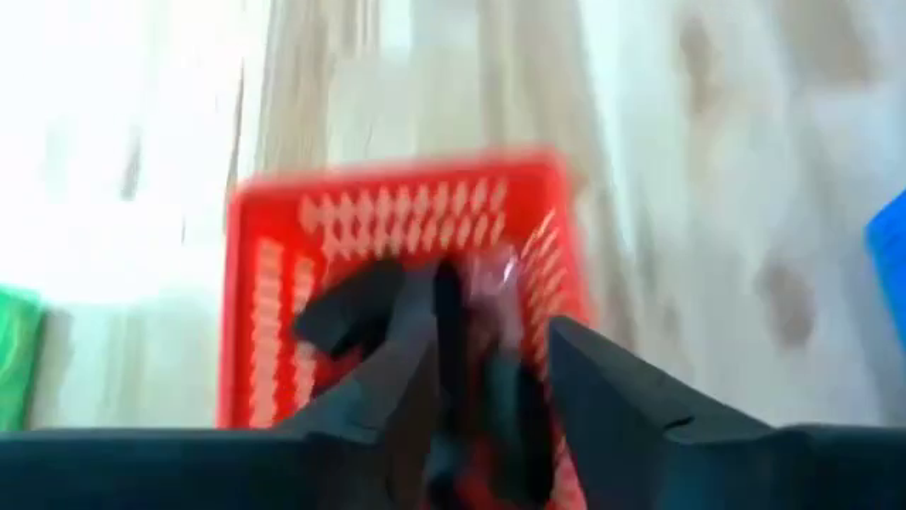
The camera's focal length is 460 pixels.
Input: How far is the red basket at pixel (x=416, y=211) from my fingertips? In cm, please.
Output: Approx. 7.7 cm
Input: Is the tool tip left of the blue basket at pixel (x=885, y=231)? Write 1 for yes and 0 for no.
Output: 1
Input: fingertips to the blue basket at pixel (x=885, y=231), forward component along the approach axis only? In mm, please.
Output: Approx. 80 mm
